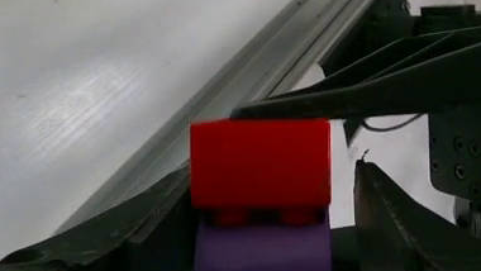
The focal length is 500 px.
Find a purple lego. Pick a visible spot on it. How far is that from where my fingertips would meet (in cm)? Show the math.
Where the fingertips would meet: pixel (282, 168), depth ≈ 14.9 cm
Purple lego: pixel (261, 258), depth ≈ 11.7 cm
Forward = object depth - fingertip depth = 11.7 - 14.9 = -3.2 cm
Right of the fingertips ≈ -0.4 cm
Down from the fingertips ≈ 1.8 cm
Distance = √(forward² + right² + down²) = √((-3.2)² + (-0.4)² + 1.8²) = 3.7 cm
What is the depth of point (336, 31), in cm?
52.4
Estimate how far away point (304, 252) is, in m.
0.118
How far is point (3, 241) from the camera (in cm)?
27.1
